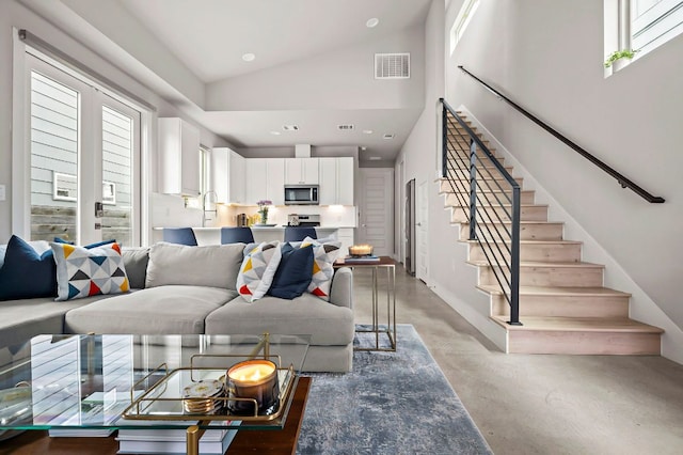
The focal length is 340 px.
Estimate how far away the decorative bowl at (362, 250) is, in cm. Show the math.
Edge pixels: (348, 251), (372, 250)
True size ≈ 18.3 cm
Size in pixels = sqrt((372 - 348)^2 + (251 - 250)^2) = 24 px
Distance from the camera = focal length * true size / size in pixels = 340 * 18.3 / 24 = 259.2 cm
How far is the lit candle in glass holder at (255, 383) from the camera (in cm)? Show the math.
Edge pixels: (250, 359), (250, 414)
True size ≈ 14.5 cm
Size in pixels = 414 - 359 = 55 px
Distance from the camera = focal length * true size / size in pixels = 340 * 14.5 / 55 = 89.6 cm
